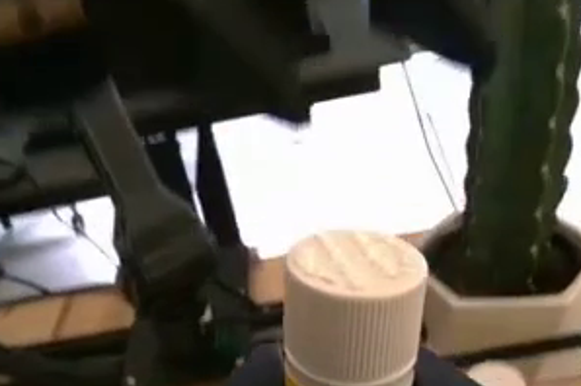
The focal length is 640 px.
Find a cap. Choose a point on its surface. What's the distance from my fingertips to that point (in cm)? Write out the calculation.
Where the fingertips would meet: at (341, 368), depth ≈ 10.9 cm
Cap: at (355, 271), depth ≈ 8.3 cm
Ahead = object depth - fingertip depth = 8.3 - 10.9 = -2.6 cm
Right of the fingertips ≈ -0.1 cm
Down from the fingertips ≈ -1.7 cm
Distance = √(ahead² + right² + down²) = √((-2.6)² + (-0.1)² + (-1.7)²) = 3.1 cm
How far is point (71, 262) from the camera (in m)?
2.426
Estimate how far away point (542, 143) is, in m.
0.398
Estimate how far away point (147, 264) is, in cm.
54.1
